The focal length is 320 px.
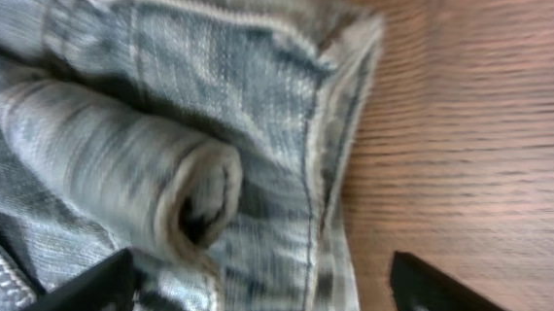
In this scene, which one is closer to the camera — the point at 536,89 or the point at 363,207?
the point at 536,89

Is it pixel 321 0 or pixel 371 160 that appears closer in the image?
pixel 321 0

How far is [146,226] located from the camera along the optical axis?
8.3 cm

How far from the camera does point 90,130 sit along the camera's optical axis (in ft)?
0.294

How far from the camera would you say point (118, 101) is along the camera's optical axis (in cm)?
9.9

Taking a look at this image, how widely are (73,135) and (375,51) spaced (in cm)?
9.1

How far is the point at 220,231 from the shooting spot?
3.98 inches

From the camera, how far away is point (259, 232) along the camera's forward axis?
113 millimetres

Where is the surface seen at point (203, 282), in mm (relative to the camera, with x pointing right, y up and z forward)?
(-23, -39, 98)

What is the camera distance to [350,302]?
0.133 m

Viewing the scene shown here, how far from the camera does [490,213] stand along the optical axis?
109mm

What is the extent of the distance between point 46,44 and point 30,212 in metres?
0.064

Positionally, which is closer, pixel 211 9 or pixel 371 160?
pixel 211 9

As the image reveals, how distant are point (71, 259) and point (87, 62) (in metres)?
0.087

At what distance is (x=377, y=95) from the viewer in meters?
0.097

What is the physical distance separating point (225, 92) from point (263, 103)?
1.2cm

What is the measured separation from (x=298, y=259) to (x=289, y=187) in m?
0.031

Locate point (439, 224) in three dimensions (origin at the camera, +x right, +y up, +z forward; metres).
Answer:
(0.058, -0.024, 0.113)

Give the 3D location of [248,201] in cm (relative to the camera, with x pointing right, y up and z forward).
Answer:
(-1.0, -1.6, 10.8)

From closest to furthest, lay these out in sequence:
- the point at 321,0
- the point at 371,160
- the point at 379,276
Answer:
the point at 321,0 < the point at 371,160 < the point at 379,276

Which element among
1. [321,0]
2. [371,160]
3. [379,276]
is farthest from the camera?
[379,276]

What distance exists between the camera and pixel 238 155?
9.8 cm

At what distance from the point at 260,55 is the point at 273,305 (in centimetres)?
9.3
